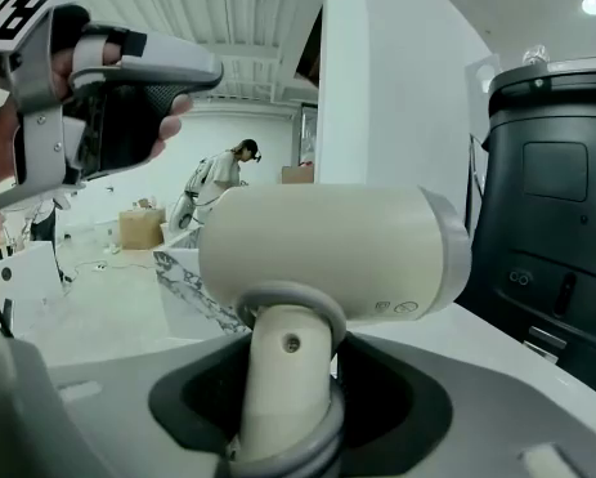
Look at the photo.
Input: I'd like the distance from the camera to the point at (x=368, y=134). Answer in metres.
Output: 0.25 m.
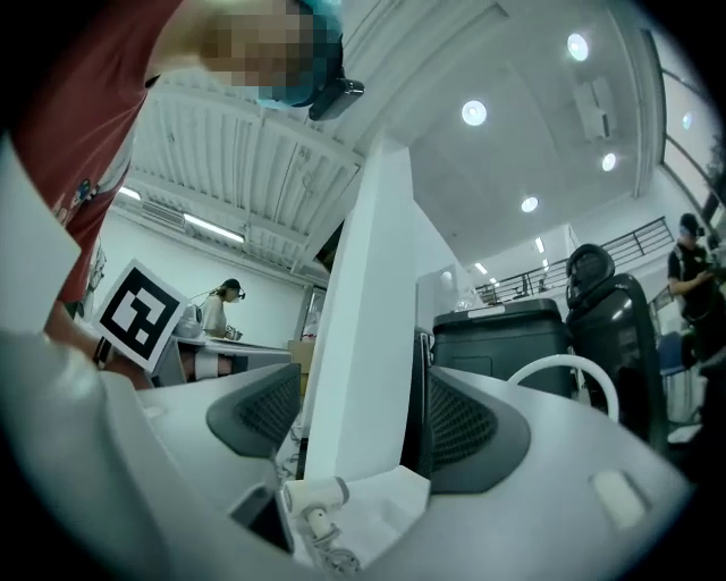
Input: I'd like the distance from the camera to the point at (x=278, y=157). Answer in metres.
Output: 1.60 m.
